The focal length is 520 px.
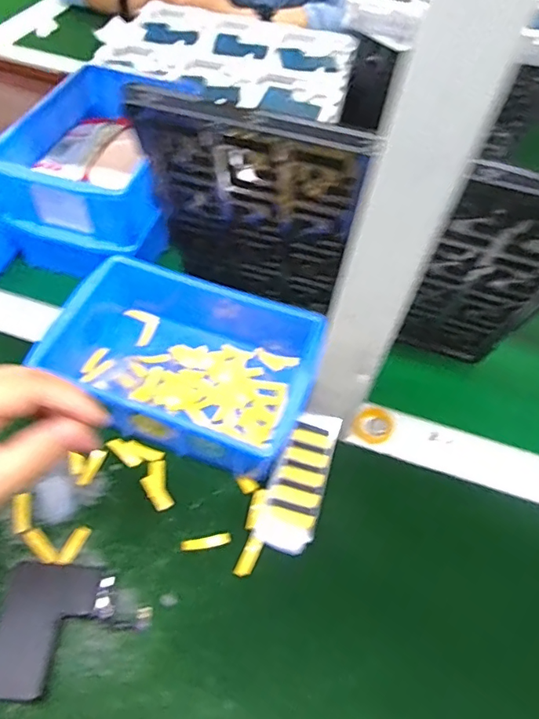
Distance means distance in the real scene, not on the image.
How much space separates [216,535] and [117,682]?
0.348ft

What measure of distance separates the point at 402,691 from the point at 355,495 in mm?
127

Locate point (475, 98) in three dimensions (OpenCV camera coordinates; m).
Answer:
(0.082, -0.104, 0.211)

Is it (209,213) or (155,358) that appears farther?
(155,358)

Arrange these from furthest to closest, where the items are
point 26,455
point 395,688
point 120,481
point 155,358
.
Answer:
point 155,358, point 120,481, point 395,688, point 26,455

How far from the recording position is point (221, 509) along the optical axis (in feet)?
1.27

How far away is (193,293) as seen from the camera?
0.48 meters

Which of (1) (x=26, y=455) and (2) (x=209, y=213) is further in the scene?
(2) (x=209, y=213)

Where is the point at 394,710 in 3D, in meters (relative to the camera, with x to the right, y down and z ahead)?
(0.076, 0.216, 0.320)

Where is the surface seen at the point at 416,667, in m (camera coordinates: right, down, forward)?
(0.094, 0.198, 0.335)

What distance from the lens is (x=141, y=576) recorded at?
1.157 ft

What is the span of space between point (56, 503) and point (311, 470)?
0.619ft

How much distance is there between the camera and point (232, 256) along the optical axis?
1.503 feet

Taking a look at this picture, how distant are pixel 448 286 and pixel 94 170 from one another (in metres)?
0.34

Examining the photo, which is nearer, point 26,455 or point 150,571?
point 26,455

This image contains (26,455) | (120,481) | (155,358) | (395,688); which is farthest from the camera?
(155,358)

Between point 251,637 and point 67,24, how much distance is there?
38.36 inches

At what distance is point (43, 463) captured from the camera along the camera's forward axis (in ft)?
0.84

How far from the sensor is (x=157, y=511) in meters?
0.38

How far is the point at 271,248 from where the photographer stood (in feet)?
1.39

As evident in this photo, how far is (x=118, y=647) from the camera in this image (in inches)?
12.86

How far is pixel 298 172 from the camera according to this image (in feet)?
1.08
